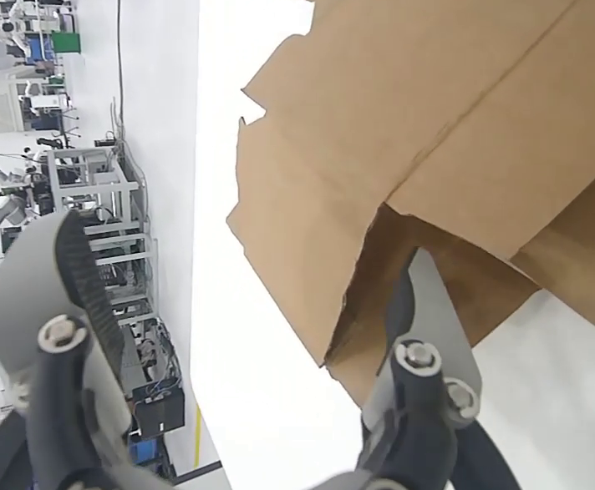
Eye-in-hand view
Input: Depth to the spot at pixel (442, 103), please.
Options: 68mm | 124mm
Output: 124mm
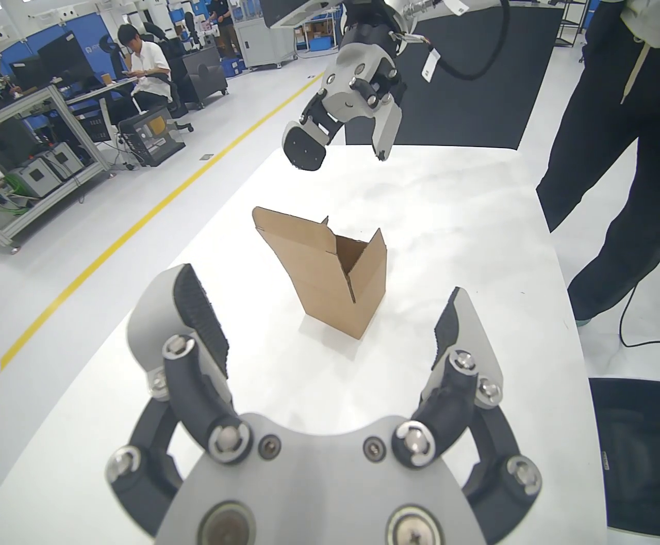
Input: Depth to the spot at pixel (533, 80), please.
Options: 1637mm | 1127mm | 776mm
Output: 776mm
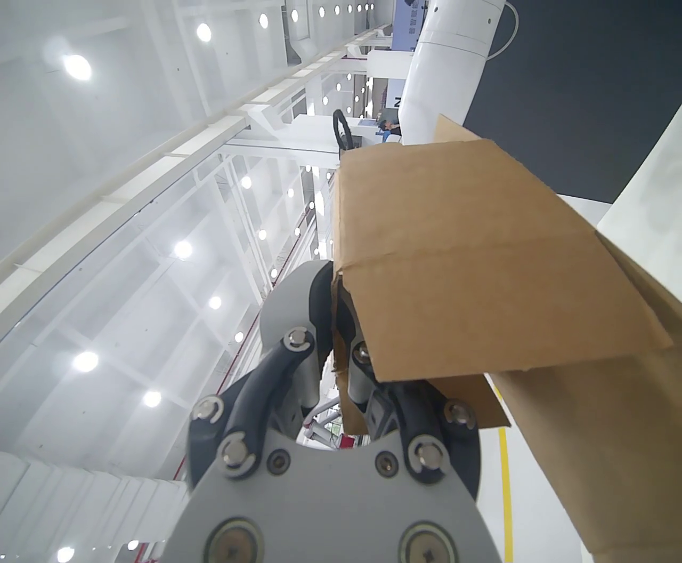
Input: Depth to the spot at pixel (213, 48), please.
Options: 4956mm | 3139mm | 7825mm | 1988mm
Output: 4956mm
